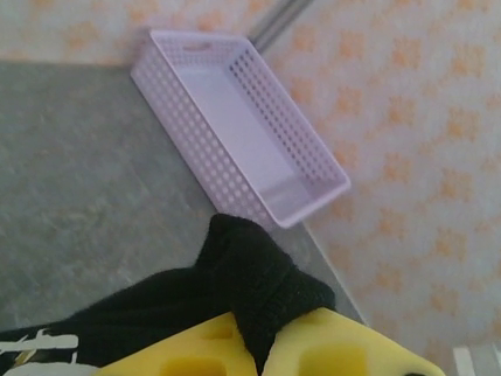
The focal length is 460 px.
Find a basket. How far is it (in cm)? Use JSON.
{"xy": [259, 160], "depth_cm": 78.3}
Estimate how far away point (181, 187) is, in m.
0.630
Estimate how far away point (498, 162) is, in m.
0.666
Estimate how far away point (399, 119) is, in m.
0.743
